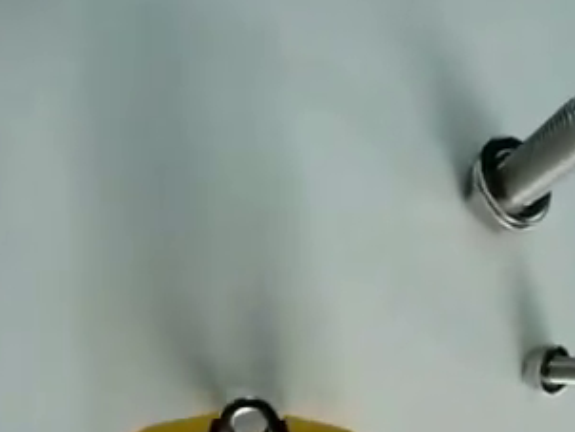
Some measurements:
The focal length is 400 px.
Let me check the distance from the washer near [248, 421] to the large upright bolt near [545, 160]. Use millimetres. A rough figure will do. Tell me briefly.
Approximately 127 mm.
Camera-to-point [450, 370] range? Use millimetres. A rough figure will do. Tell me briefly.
Looks like 131 mm.
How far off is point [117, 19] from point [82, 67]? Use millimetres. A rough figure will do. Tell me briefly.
About 32 mm.
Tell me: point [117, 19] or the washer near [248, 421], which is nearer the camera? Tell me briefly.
the washer near [248, 421]
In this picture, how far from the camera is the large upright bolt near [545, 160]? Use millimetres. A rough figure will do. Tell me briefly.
The camera is 108 mm from the large upright bolt near [545, 160].
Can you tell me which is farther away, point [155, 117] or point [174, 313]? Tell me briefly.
point [155, 117]
